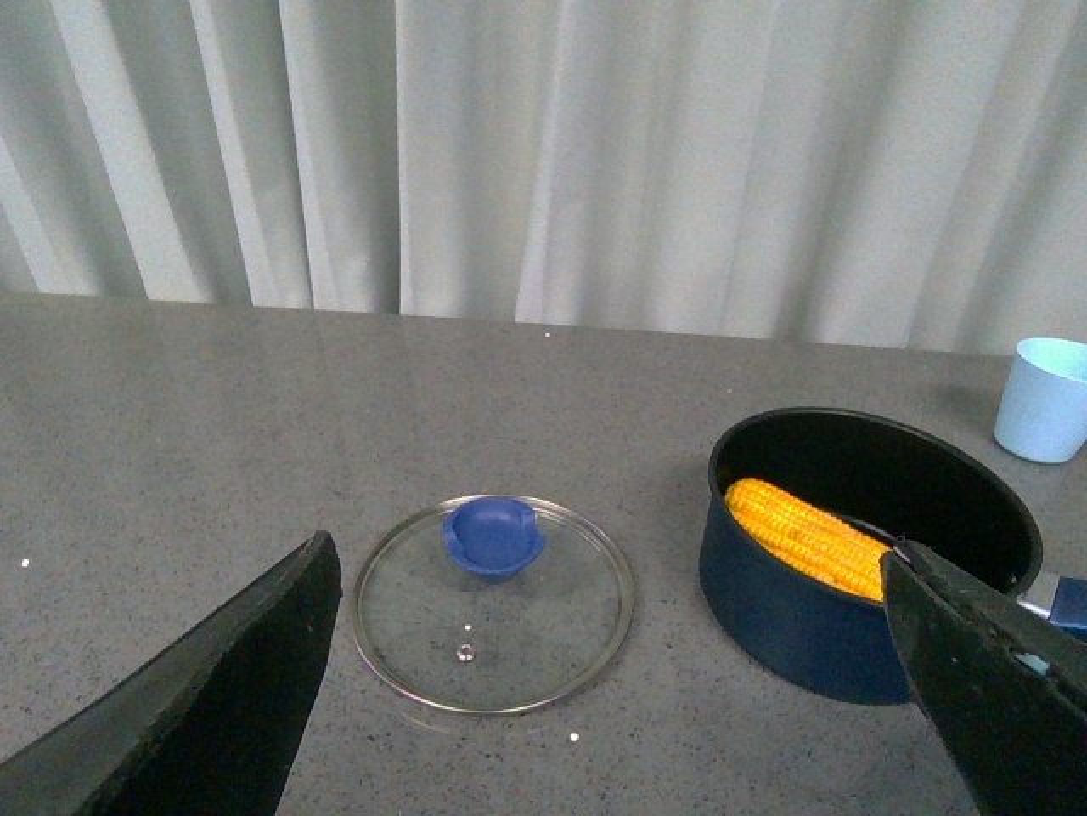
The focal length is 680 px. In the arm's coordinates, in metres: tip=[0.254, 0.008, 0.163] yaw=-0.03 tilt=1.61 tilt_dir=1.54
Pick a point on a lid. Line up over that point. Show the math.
Lid: at (495, 602)
Going straight down, the gripper lands: below the image
Offset right in the image: about -0.031 m
Offset up in the image: about 0.228 m
Image right, in the arm's axes = (cos(yaw), sin(yaw)) = (cos(-0.03), sin(-0.03)) = (1.000, -0.030)
Image up, in the arm's axes = (-sin(yaw), cos(yaw)) = (0.030, 1.000)
Move = offset right * image right + offset up * image up = -0.031 * (1.000, -0.030) + 0.228 * (0.030, 1.000) = (-0.024, 0.229) m
Target = tip + move = (0.254, 0.008) + (-0.024, 0.229) = (0.230, 0.237) m
Distance to move = sqrt((-0.024)^2 + 0.229^2) = 0.230 m
Lined up to begin with (within 0.02 m)? 0.230 >= 0.02, so no
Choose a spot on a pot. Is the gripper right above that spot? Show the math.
Pot: at (799, 621)
Going straight down, the gripper lands: below the image
Offset right in the image: about 0.124 m
Offset up in the image: about 0.170 m
Image right, in the arm's axes = (cos(yaw), sin(yaw)) = (cos(-0.03), sin(-0.03)) = (1.000, -0.030)
Image up, in the arm's axes = (-sin(yaw), cos(yaw)) = (0.030, 1.000)
Move = offset right * image right + offset up * image up = 0.124 * (1.000, -0.030) + 0.170 * (0.030, 1.000) = (0.129, 0.166) m
Target = tip + move = (0.254, 0.008) + (0.129, 0.166) = (0.383, 0.174) m
Distance to move = sqrt(0.129^2 + 0.166^2) = 0.210 m
Lined up (within 0.02 m)? 0.210 >= 0.02, so no
